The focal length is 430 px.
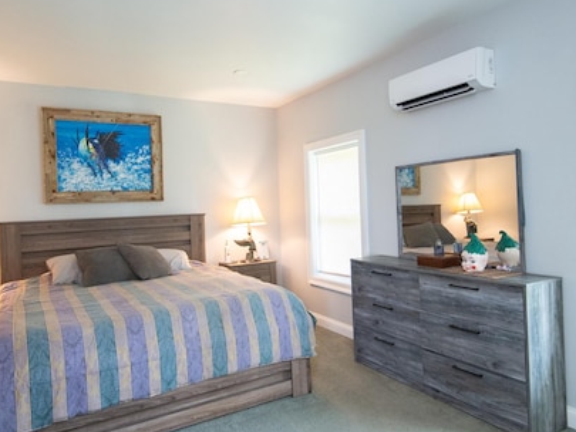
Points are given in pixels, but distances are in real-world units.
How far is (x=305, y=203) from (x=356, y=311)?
63.9 inches

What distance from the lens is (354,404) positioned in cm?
286

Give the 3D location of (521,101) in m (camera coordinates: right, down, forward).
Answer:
(1.45, -0.72, 2.67)

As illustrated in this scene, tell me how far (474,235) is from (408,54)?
156 centimetres

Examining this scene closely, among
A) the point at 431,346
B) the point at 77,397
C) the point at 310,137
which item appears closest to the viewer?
the point at 77,397

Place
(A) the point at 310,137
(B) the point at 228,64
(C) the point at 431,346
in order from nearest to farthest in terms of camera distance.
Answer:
(C) the point at 431,346 < (B) the point at 228,64 < (A) the point at 310,137

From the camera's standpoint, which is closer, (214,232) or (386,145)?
(386,145)

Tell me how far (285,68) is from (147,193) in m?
1.96

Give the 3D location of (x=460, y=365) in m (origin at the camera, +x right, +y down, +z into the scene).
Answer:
(1.07, 0.93, 2.70)

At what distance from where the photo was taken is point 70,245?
13.5ft

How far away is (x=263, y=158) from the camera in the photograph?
17.2 ft

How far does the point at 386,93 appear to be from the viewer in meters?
3.69

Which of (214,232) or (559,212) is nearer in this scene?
(559,212)

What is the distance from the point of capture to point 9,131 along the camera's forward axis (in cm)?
396

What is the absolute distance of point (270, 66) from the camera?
3748mm

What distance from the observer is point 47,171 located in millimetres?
4067

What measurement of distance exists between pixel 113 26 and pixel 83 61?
0.83m

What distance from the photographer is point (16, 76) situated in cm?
378

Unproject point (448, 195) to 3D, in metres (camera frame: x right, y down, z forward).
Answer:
(1.18, -0.15, 3.17)

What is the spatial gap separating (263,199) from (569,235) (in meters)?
3.38

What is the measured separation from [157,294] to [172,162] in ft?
6.84

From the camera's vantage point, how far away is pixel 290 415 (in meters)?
2.74
